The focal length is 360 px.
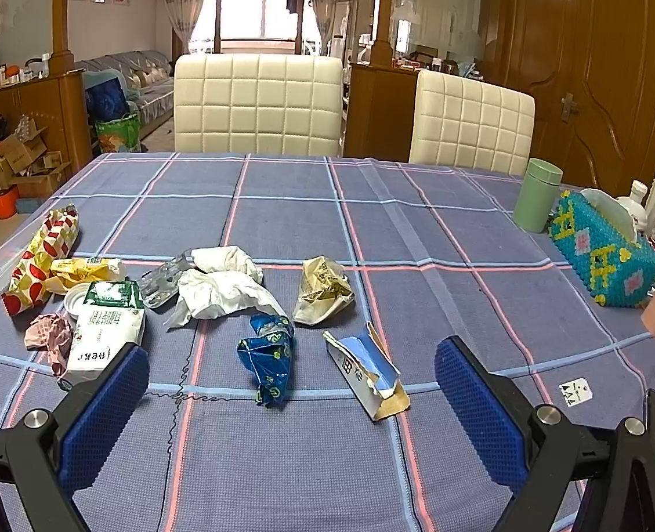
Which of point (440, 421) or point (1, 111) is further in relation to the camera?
point (1, 111)

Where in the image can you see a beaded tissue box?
(602, 250)

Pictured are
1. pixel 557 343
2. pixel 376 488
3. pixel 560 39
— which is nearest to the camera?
pixel 376 488

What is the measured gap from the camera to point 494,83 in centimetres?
185.1

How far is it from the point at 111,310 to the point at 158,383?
0.072 metres

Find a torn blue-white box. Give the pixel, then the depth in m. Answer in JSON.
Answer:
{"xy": [370, 372], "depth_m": 0.250}

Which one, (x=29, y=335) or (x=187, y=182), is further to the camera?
(x=187, y=182)

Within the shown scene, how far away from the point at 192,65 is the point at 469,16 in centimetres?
216.8

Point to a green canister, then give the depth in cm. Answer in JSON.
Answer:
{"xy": [536, 195], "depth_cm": 49.8}

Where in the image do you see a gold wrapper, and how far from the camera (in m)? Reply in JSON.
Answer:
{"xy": [324, 291], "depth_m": 0.314}

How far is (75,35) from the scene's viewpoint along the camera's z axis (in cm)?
241.4

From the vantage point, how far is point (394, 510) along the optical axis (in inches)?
7.39

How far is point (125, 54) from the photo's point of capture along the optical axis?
3533 millimetres

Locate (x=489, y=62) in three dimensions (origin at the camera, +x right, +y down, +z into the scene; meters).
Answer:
(1.072, -1.259, 1.835)

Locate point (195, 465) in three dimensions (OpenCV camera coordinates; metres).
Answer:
(-0.082, 0.133, 0.196)

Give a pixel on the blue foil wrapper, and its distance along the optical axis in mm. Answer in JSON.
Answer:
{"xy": [268, 361], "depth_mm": 241}

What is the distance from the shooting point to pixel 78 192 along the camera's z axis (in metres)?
0.473

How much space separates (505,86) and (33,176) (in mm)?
3034

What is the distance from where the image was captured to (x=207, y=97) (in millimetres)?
702

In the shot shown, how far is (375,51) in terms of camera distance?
1769mm

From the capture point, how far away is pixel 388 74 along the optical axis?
1.782 m

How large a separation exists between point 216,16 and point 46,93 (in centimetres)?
417.8
